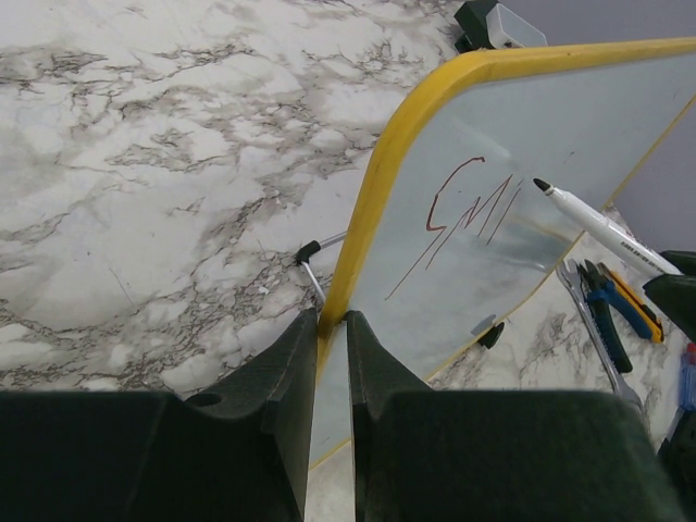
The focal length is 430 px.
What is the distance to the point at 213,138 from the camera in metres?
0.372

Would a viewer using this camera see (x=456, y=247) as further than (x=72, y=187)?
No

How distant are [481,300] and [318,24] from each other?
1.301 feet

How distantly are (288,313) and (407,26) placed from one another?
0.473 meters

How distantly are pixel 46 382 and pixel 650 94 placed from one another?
0.372 m

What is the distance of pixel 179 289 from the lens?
0.311m

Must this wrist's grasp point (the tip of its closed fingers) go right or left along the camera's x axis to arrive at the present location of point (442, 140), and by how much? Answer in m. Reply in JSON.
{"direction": "right", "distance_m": 0.030}

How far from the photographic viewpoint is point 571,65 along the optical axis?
12.7cm

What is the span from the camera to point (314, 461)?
297mm

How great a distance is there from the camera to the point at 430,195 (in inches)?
4.94

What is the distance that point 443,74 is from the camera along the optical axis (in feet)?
0.307

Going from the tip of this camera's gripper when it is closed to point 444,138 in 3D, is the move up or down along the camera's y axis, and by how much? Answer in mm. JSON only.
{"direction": "up", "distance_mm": 51}

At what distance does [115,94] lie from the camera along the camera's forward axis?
0.342m

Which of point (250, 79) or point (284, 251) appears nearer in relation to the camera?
point (284, 251)

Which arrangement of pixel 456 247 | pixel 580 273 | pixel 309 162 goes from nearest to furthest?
pixel 456 247 < pixel 309 162 < pixel 580 273

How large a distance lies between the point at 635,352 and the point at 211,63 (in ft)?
2.106

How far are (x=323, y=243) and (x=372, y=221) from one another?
28.1 cm

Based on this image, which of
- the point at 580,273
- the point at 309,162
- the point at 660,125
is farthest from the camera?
the point at 580,273

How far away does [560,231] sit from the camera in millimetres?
307

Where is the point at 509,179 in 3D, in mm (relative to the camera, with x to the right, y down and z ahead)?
(60, -33, 161)

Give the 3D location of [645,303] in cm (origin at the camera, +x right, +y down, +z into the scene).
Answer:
(42.4, 5.4, 60.9)

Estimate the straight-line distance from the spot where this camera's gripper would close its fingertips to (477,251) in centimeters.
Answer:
8.8

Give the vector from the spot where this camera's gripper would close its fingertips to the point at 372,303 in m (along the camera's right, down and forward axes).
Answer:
(0.014, -0.005, 0.005)

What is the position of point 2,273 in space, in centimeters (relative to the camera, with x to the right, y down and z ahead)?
(-21.6, 0.4, 26.1)

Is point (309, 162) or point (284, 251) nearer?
point (284, 251)

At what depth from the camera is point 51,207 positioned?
288 millimetres

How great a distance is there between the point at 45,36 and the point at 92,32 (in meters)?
0.036
